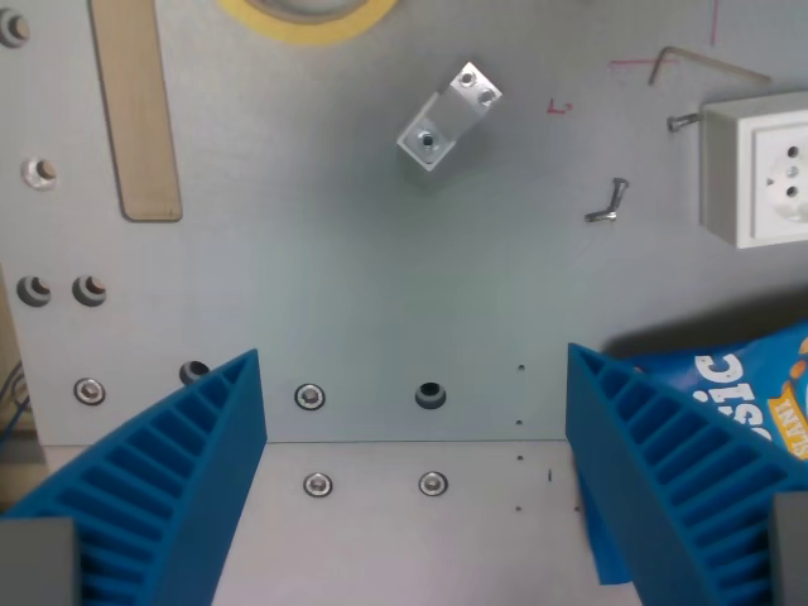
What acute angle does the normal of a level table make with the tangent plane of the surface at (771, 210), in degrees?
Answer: 70°
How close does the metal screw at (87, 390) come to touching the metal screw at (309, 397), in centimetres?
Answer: 10.7 cm
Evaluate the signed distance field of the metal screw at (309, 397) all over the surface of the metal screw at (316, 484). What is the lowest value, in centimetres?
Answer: 4.2 cm
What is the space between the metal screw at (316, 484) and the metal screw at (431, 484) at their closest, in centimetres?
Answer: 5.3 cm
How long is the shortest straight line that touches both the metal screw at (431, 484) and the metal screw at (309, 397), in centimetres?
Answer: 7.5 cm
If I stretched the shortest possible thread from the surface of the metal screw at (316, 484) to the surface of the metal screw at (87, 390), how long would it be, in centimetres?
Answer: 12.3 cm
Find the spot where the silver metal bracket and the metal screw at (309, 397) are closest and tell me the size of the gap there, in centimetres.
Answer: 14.1 cm
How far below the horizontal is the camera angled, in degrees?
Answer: 70°
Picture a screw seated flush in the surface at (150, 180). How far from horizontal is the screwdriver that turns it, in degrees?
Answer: 89°
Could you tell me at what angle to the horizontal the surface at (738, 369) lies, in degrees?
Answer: 2°
